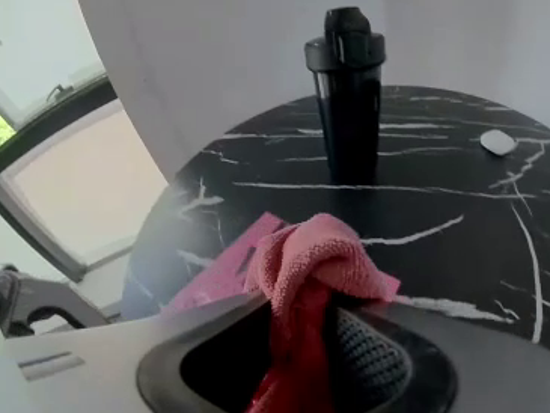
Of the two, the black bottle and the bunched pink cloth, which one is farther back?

black bottle

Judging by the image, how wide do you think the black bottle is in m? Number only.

0.07

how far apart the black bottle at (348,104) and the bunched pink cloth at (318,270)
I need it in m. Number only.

0.20

